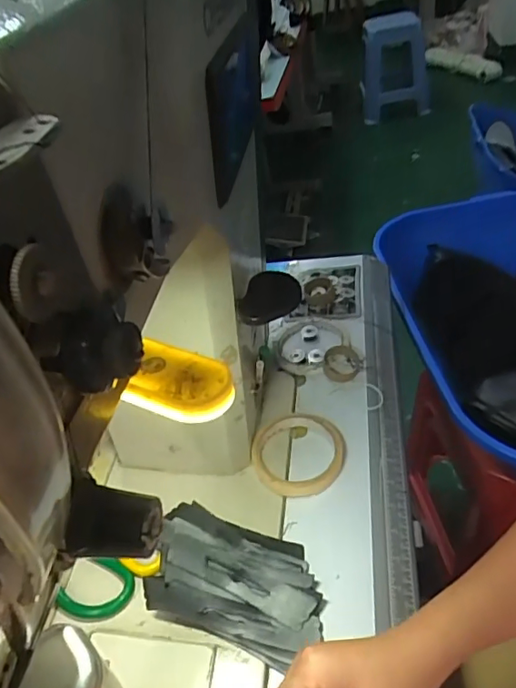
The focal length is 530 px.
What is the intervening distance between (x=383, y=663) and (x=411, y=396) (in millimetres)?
668

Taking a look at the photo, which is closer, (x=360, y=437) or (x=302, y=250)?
(x=360, y=437)

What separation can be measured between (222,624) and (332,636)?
8.7 centimetres

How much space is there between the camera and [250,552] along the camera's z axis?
455mm

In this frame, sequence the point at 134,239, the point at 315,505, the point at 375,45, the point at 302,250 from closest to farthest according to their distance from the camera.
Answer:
the point at 134,239 < the point at 315,505 < the point at 302,250 < the point at 375,45

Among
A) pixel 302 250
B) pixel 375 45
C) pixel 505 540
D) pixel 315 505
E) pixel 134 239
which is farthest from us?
pixel 375 45

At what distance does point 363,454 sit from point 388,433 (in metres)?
0.043

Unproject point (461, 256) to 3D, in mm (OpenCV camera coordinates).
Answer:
(367, -158, 957)

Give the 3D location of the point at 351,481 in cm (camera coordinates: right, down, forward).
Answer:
(8.9, 13.2, 50.8)

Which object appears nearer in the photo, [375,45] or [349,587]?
[349,587]

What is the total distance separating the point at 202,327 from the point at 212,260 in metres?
0.063

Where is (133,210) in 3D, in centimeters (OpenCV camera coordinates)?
(-4.7, -5.1, 20.1)

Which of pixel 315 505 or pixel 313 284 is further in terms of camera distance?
pixel 313 284

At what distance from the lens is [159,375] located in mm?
242

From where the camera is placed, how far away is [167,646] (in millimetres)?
410

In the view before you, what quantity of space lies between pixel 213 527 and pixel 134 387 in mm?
279

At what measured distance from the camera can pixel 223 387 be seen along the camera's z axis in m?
0.232

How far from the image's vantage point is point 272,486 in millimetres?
504

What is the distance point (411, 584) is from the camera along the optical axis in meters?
0.444

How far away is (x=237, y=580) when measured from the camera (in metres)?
0.433

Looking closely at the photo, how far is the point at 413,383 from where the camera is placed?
0.948 m

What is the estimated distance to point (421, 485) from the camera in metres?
1.175

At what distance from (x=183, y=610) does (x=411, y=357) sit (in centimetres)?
64.8
